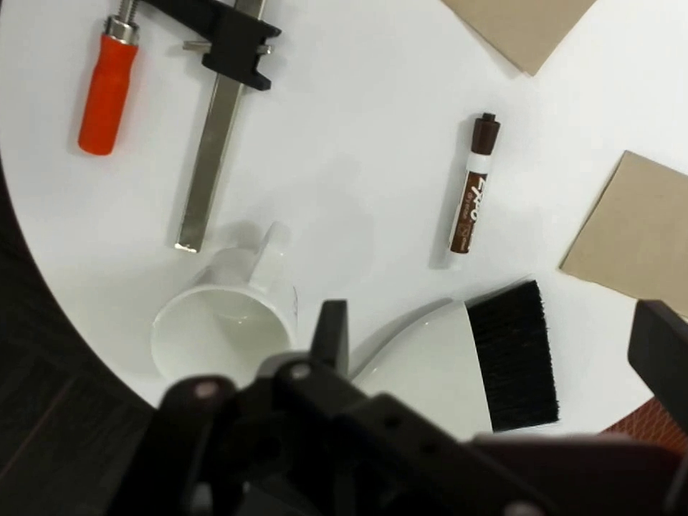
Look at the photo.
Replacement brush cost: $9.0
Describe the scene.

A white, rounded tabletop is seen from above with several everyday items spread across it. There is a clamp, a mug, a marker, a brush with black bristles and a couple of tan pieces of flat material. Dark gripper parts cover the bottom of the view.

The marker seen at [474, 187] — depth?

38.0cm from the camera.

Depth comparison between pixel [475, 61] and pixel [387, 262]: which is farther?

Pixel [387, 262] is the farther one.

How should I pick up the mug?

Grip it gently by the handle.

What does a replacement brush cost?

$9.0

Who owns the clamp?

I can't tell from the photo who owns it.

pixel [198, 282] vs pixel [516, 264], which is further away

I'd go with pixel [516, 264].

